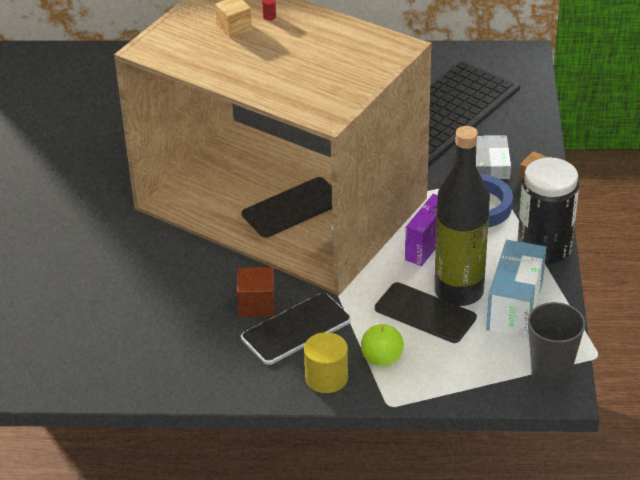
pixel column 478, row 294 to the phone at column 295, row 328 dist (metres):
0.28
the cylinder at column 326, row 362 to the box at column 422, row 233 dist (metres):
0.30
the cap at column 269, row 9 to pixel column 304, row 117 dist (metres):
0.25
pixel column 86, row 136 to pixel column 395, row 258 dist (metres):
0.61
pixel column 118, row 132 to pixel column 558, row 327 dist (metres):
0.89
